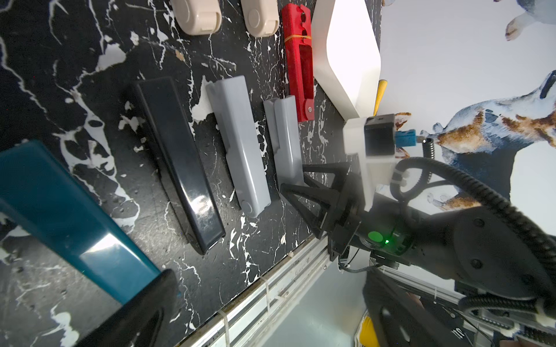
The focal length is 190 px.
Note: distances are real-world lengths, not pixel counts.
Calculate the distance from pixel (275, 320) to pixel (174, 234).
23.2 cm.
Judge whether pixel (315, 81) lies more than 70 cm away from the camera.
No.
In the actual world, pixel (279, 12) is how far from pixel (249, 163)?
20.0 cm.
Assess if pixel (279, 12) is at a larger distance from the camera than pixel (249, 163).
Yes.
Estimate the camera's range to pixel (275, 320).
30.7 cm.
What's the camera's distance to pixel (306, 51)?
27.2 cm.
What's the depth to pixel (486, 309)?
13.9 cm.
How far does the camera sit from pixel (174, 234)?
17.8 cm.
